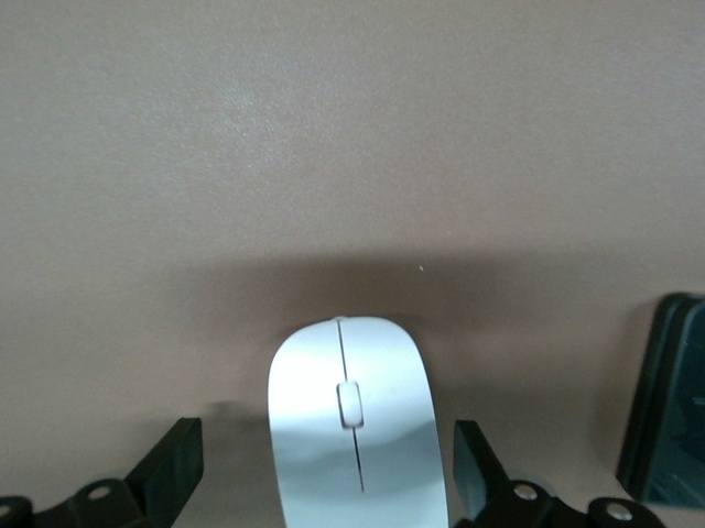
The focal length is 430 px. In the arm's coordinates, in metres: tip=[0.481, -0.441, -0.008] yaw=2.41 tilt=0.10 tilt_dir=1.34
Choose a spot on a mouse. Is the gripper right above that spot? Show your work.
Mouse: at (356, 446)
Spot straight below the gripper: (329, 429)
Offset right in the image ≈ 0.009 m
Offset up in the image ≈ 0.002 m
Image right, in the arm's axes = (cos(yaw), sin(yaw)) = (cos(2.41), sin(2.41)) = (-0.744, 0.668)
Image up, in the arm's axes = (-sin(yaw), cos(yaw)) = (-0.668, -0.744)
Move = offset right · image right + offset up · image up = 0.009 · (-0.744, 0.668) + 0.002 · (-0.668, -0.744) = (-0.008, 0.005) m
Goal = tip + move = (0.481, -0.441) + (-0.008, 0.005) = (0.473, -0.436) m
Distance to move = √((-0.008)² + 0.005²) = 0.009 m
Lined up (within 0.02 m)? 0.009 < 0.02, so yes
